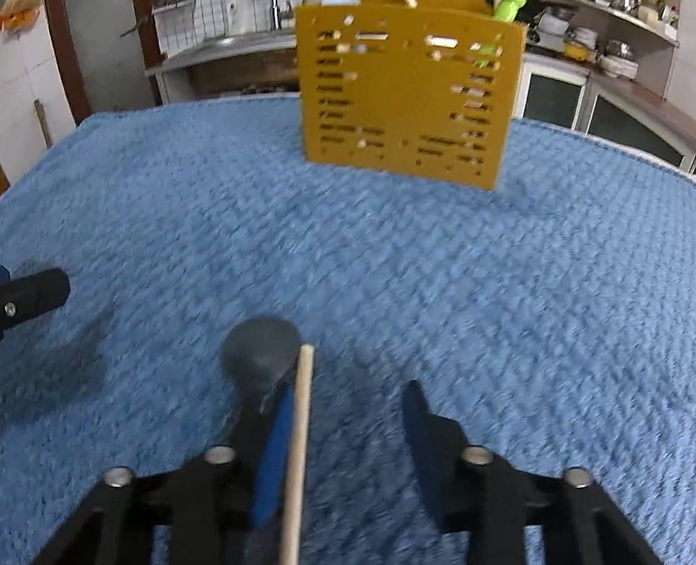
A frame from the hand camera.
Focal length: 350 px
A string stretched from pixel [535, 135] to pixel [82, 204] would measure 48.2 centimetres.
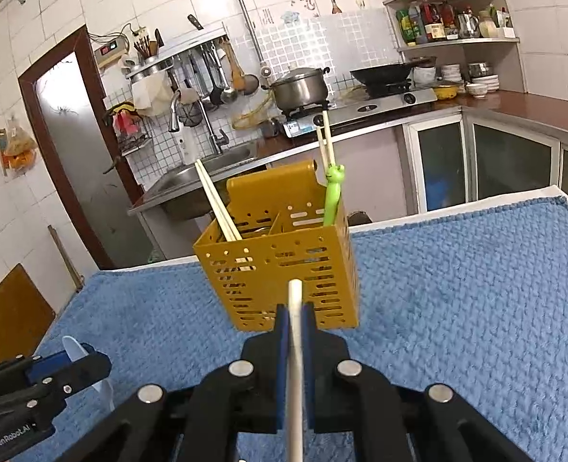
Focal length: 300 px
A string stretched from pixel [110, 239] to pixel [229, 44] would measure 149.4 centimetres.
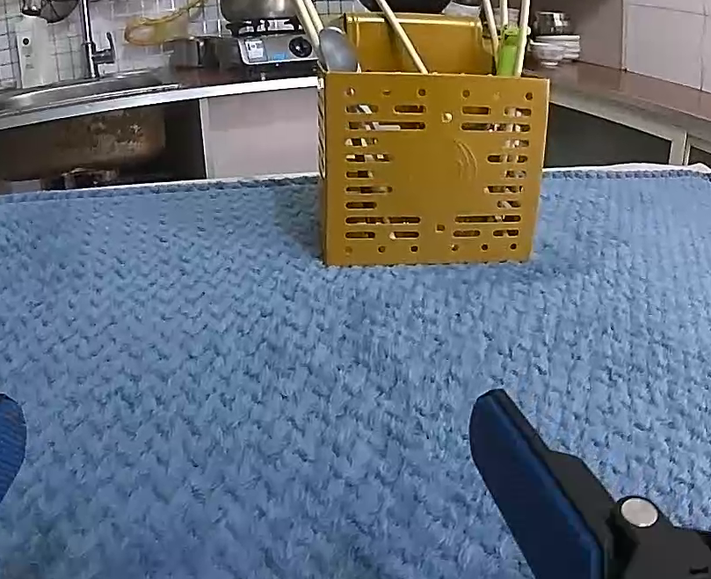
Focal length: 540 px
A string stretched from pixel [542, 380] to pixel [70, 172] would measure 114.3 centimetres.
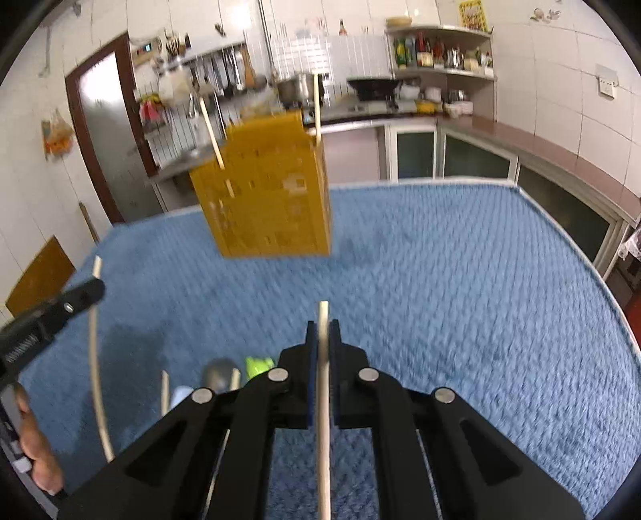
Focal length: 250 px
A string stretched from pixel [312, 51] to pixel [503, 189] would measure 150.1 centimetres.
